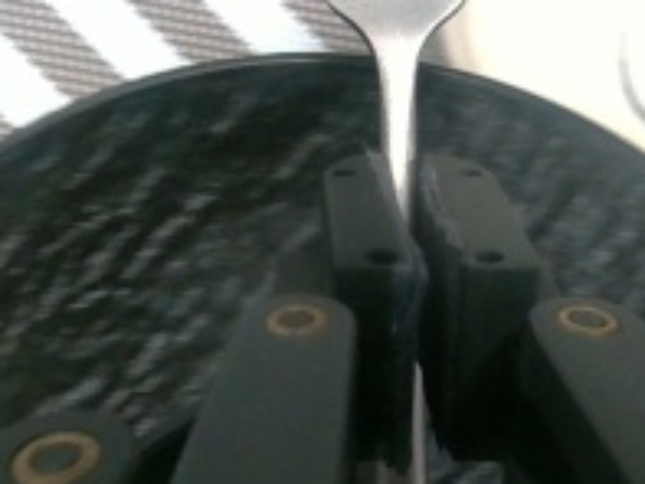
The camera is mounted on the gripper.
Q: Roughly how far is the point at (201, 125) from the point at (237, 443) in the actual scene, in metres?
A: I get 0.076 metres.
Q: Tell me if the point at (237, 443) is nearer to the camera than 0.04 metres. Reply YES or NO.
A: NO
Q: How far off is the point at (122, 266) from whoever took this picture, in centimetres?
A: Roughly 12.9 centimetres.
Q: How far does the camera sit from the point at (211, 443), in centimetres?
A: Roughly 6.2 centimetres.
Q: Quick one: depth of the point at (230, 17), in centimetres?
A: Somewhere near 15.1 centimetres.
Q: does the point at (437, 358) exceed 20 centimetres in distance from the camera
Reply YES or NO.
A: NO
